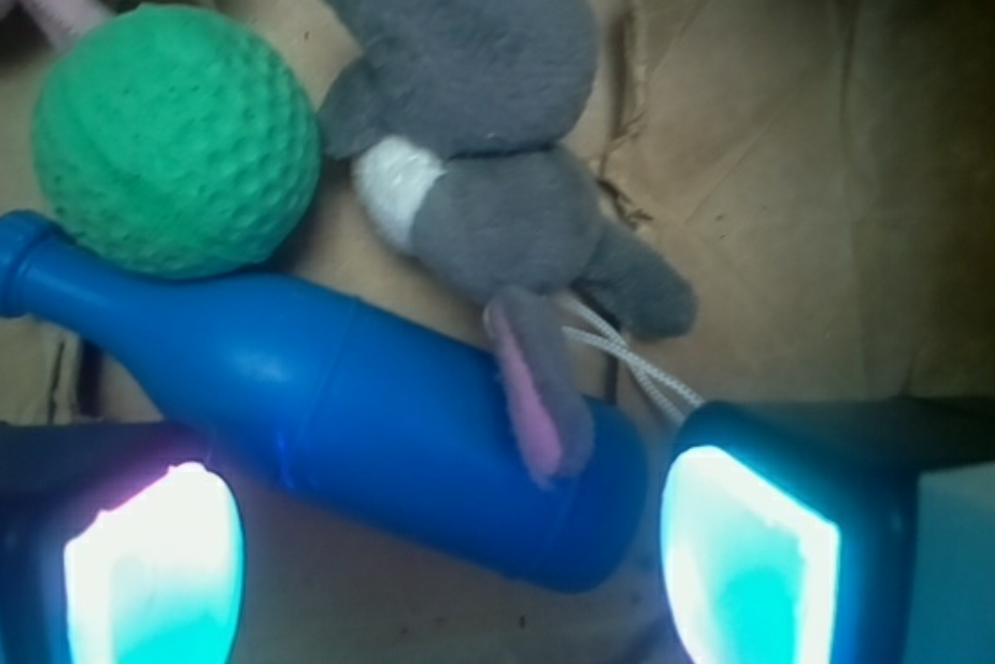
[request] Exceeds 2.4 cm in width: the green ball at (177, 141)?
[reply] Yes.
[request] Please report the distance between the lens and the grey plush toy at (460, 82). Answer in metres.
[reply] 0.083
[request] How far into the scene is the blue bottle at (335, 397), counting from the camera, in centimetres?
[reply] 8.4
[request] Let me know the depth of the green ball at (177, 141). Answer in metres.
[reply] 0.076
